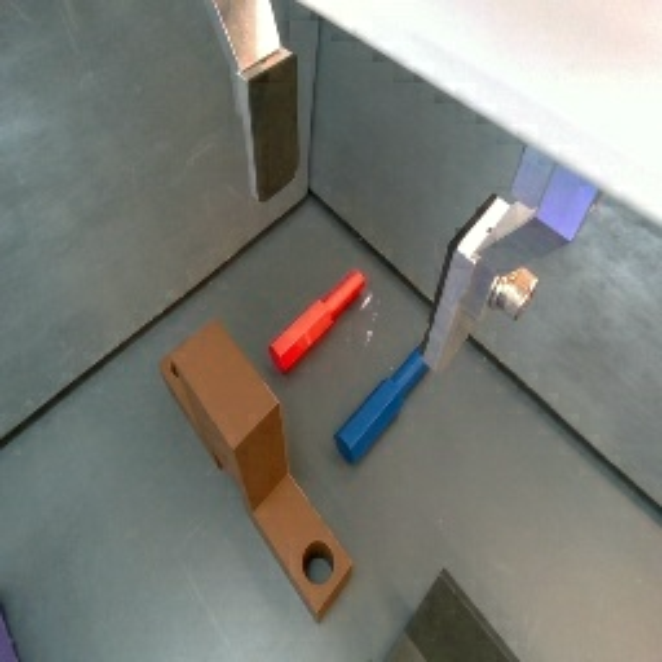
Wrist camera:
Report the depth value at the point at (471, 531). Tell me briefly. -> Somewhere near 28.2 cm.
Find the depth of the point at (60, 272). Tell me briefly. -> I'd say 31.9 cm.
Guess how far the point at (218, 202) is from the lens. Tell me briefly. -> Looks like 38.6 cm.
